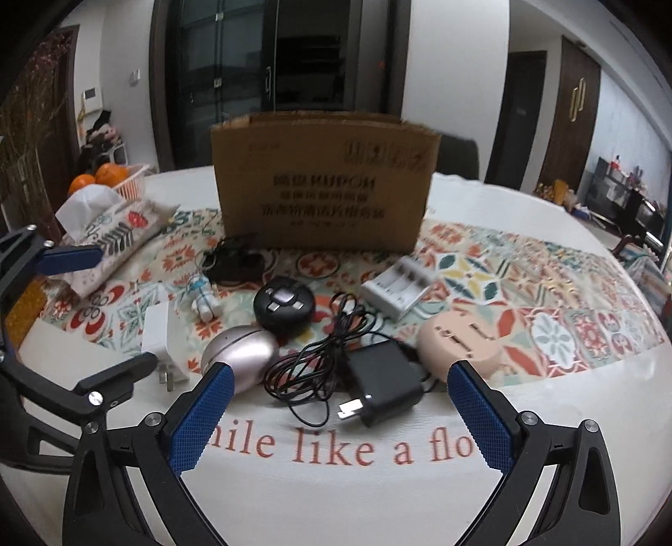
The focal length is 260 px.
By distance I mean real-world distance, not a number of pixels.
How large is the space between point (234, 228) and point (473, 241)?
1.091 feet

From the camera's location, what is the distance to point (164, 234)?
1.087 ft

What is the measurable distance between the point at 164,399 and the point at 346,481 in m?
0.149

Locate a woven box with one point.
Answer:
(25, 307)

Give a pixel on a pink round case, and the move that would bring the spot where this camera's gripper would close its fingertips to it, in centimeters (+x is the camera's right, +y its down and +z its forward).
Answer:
(460, 342), offset (8.6, 0.2, 4.2)

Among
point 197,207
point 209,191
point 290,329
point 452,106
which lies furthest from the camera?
point 452,106

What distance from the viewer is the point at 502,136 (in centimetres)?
247.4

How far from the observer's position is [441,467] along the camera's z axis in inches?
5.31

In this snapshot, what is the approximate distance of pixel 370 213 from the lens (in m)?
0.265

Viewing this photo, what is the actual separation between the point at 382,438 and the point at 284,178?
24.1 centimetres

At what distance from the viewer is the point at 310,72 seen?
1.470 metres

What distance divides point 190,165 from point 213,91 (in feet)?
1.843

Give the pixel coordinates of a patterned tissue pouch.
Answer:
(109, 235)

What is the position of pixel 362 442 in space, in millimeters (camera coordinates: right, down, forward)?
(15, 102, 151)

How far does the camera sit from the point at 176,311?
22.5 centimetres

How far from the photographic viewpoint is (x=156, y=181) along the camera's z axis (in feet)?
1.805

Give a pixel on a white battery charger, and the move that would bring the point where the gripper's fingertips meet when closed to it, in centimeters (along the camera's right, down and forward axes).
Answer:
(397, 288), offset (5.5, -3.8, 12.2)

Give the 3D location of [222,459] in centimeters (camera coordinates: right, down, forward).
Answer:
(-7.9, 11.4, 13.2)

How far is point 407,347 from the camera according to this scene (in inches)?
8.20

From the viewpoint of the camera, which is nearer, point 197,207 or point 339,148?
point 339,148

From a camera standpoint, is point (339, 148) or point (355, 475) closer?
point (355, 475)

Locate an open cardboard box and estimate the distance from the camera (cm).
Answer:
(324,185), 24.3 cm

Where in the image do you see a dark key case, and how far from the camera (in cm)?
(235, 263), 24.8 cm
